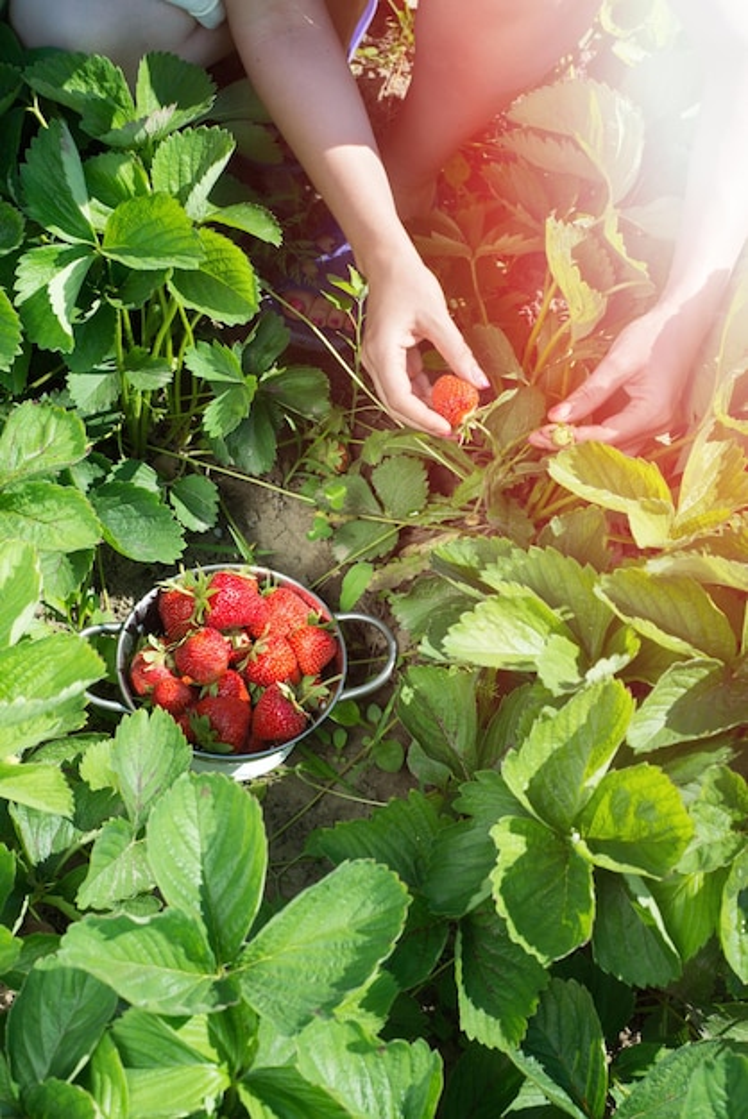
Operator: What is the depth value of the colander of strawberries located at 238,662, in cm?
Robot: 119.6 centimeters
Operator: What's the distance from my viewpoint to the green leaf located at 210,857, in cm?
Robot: 81.0 centimeters
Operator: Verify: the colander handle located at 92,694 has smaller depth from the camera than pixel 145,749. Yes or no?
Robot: No
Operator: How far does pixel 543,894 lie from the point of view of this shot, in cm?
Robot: 87.4 centimeters
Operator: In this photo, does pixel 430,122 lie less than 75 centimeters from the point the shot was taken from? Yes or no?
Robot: No
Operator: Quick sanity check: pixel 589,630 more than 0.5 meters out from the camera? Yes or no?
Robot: Yes
